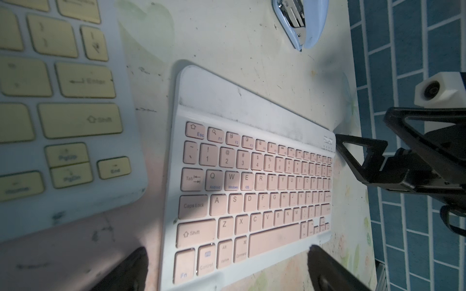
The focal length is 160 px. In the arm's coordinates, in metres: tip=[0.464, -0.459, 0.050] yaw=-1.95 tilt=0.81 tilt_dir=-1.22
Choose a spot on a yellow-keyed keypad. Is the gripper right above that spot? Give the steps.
Yellow-keyed keypad: pixel (62, 101)
Where the gripper would land: (206, 232)
Gap right in the image ≈ -0.074 m
Gap up in the image ≈ 0.073 m
Image right, in the arm's axes = (cos(yaw), sin(yaw)) = (cos(-1.95), sin(-1.95)) = (-0.370, -0.929)
Image up, in the arm's axes = (-sin(yaw), cos(yaw)) = (0.929, -0.370)
Move = gap right · image right + gap up · image up = -0.074 · (-0.370, -0.929) + 0.073 · (0.929, -0.370) = (0.095, 0.042) m
Target = tip + move = (0.464, -0.459) + (0.095, 0.042) = (0.559, -0.417) m
Distance to move = √(0.095² + 0.042²) = 0.104 m
Lined up (within 0.02 m)? 0.104 ≥ 0.02, so no
